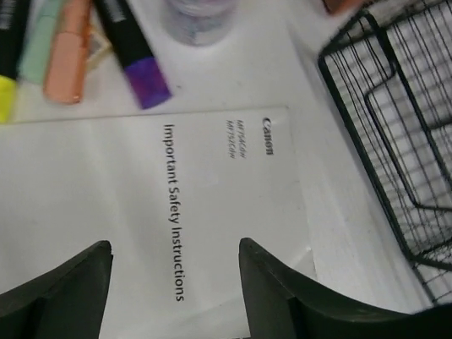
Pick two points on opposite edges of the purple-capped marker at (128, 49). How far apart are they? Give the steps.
Real span ~ 2.5 cm
Edges: (117, 55), (146, 41)
Span in the image = sqrt((146 - 117)**2 + (55 - 41)**2) = 32 px
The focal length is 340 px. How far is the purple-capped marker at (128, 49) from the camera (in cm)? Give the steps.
Depth = focal length * real span / span in the image = 340 * 2.5 / 32 = 26.6 cm
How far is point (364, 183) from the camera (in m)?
0.273
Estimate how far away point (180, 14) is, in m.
0.230
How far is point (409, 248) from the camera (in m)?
0.272
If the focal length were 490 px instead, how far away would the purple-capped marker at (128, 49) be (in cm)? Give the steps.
Depth = focal length * real span / span in the image = 490 * 2.5 / 32 = 38.3 cm
